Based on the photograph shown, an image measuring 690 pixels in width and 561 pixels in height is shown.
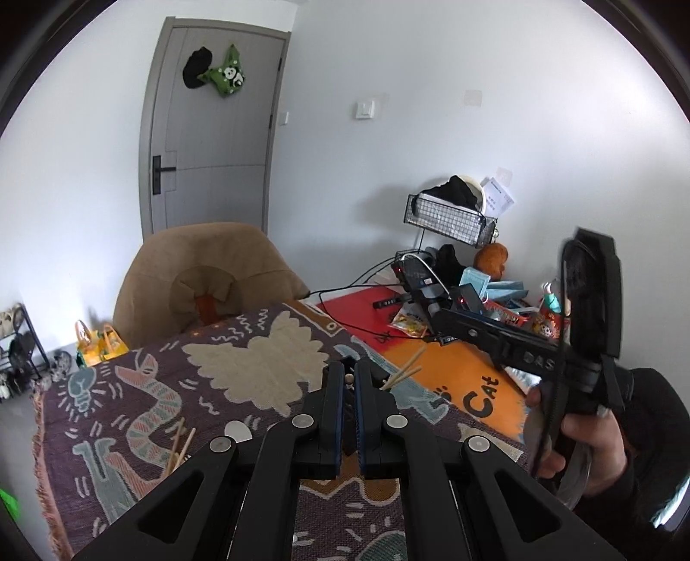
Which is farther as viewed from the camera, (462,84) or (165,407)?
(462,84)

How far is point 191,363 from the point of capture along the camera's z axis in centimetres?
42.7

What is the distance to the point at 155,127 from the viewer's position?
945 mm

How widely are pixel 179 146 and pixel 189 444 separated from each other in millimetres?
1556

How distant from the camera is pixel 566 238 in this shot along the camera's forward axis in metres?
0.556

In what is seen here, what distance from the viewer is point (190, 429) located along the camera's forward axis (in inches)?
12.28

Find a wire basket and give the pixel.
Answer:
(449, 220)

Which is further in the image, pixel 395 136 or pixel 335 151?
pixel 335 151

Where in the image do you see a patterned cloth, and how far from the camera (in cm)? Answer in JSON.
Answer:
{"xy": [150, 389], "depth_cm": 35.0}

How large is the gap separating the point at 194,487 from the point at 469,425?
0.447 meters

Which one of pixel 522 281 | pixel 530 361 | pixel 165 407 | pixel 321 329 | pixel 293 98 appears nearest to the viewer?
pixel 530 361

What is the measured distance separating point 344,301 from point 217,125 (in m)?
1.397

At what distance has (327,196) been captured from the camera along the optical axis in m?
1.261

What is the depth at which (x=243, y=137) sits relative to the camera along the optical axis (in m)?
1.358

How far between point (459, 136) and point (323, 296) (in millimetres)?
691

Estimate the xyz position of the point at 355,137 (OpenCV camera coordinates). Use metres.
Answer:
(0.037, -0.725, 1.023)

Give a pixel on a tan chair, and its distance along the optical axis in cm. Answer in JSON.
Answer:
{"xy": [206, 276], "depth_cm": 66.4}

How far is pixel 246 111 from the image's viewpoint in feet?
4.181

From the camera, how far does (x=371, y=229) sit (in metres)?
1.107

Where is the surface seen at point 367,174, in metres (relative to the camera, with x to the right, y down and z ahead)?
(0.085, -0.532, 1.042)
